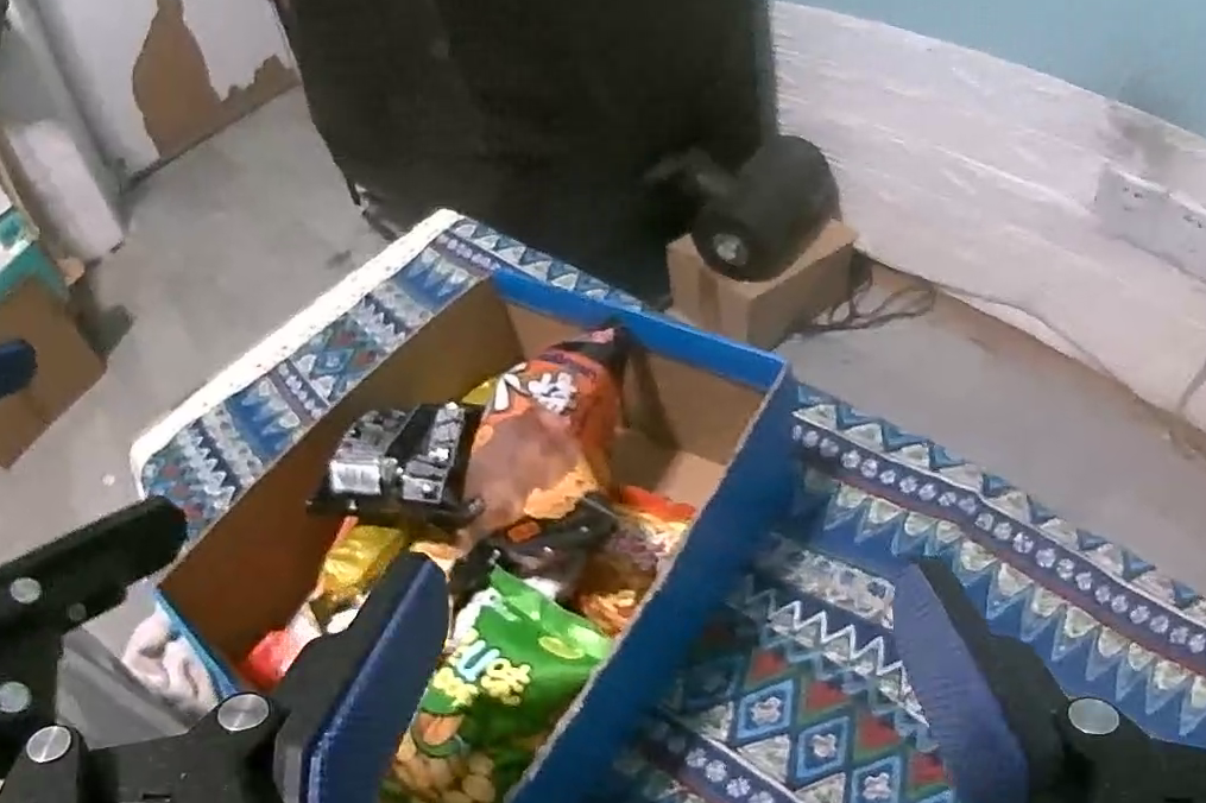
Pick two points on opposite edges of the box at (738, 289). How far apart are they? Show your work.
Physical size ≈ 27.6 cm
Edge pixels: (672, 297), (852, 278)
Size in pixels = √((852 - 672)² + (297 - 278)²) = 181 px
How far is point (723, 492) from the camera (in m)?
0.340
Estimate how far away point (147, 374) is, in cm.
124.4
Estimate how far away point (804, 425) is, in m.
0.480
